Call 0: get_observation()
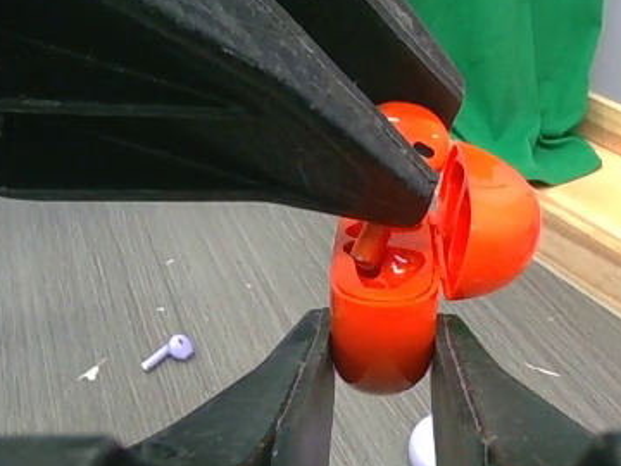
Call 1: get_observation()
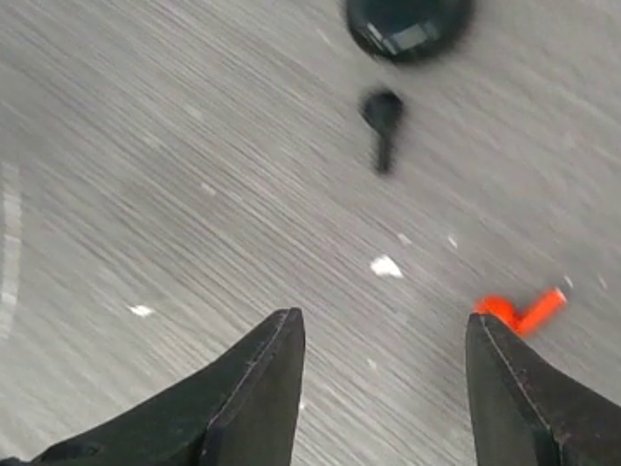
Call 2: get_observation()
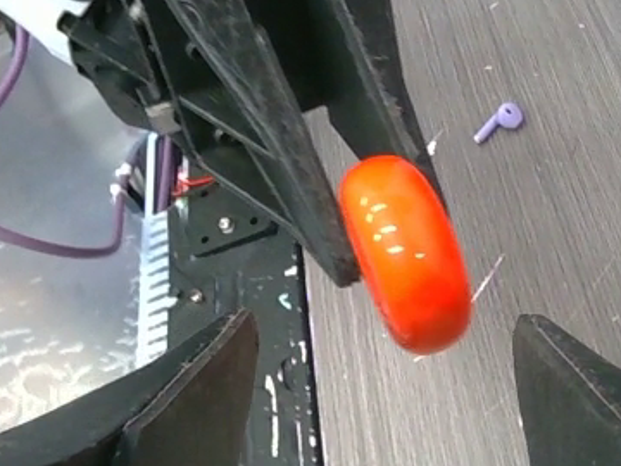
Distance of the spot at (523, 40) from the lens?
44 cm
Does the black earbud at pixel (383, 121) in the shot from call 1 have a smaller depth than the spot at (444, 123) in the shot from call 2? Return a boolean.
True
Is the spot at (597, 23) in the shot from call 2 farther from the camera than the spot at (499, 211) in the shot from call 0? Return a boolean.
True
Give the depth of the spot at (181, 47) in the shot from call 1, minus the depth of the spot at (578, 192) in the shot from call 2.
-8 cm
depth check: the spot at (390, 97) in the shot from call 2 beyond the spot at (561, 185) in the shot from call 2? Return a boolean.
False
